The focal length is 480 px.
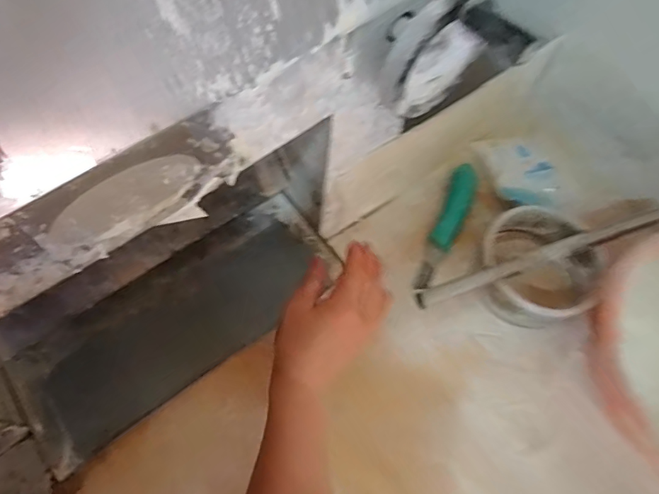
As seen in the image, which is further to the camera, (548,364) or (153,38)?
(548,364)

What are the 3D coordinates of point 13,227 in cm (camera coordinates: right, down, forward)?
(-17.3, -1.1, 25.1)

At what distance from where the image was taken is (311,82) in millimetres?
343

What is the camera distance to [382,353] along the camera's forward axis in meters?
0.530

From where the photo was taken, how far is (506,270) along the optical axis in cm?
50.8

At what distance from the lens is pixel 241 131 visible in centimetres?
32.7

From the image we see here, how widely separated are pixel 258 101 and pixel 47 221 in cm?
15.0

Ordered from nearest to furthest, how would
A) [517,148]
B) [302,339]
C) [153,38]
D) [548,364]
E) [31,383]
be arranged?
1. [153,38]
2. [302,339]
3. [31,383]
4. [548,364]
5. [517,148]

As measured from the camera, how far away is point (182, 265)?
0.553 metres

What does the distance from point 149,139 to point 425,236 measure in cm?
39.3

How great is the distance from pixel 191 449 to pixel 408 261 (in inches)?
12.35

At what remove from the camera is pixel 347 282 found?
433 millimetres

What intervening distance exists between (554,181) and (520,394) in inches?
10.60

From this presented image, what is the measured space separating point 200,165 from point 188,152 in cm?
2.0

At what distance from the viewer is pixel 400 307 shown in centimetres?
55.2

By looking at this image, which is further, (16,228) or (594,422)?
(594,422)

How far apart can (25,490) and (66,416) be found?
0.070 metres

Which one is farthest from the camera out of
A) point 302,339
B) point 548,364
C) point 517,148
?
point 517,148

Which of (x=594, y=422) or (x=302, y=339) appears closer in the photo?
(x=302, y=339)

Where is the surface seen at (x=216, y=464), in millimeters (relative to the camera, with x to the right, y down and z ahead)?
(-111, 213, 463)

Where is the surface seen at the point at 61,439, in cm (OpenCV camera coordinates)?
(-26.2, 18.8, 45.3)

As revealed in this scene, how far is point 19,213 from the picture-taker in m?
0.248

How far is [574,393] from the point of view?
51.0cm
